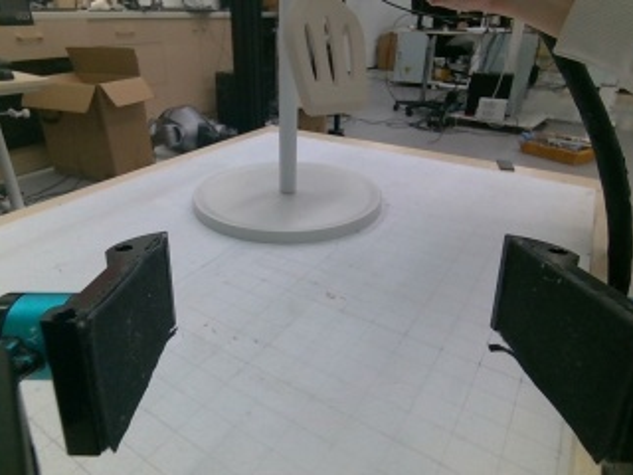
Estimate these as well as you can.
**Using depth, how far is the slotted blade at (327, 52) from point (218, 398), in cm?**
27.4 centimeters

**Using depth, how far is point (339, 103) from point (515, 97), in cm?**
341.3 centimeters

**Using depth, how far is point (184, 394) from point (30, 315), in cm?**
18.8 centimeters

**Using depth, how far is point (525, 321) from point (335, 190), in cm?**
40.2 centimeters

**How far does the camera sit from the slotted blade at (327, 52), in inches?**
13.8 inches

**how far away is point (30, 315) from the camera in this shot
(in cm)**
7.1 centimeters

